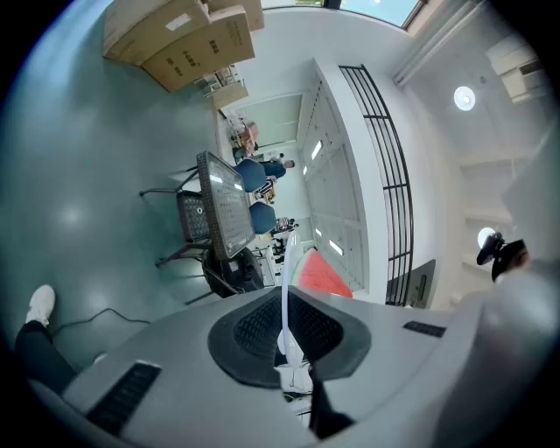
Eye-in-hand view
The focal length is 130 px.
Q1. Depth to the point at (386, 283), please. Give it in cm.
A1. Approximately 228.4 cm.

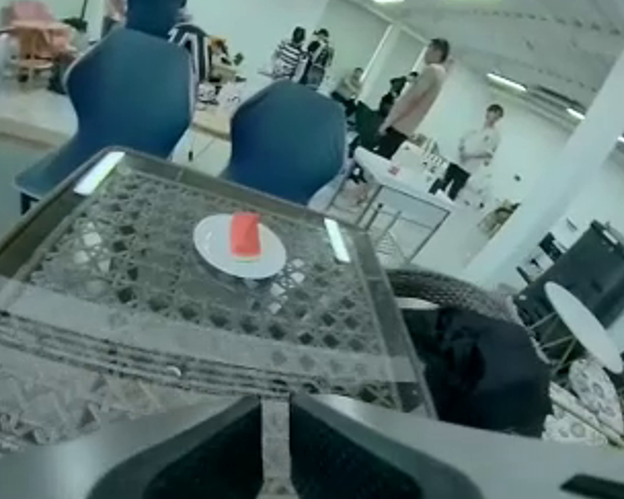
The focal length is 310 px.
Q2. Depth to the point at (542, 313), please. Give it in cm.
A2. Approximately 206.9 cm.

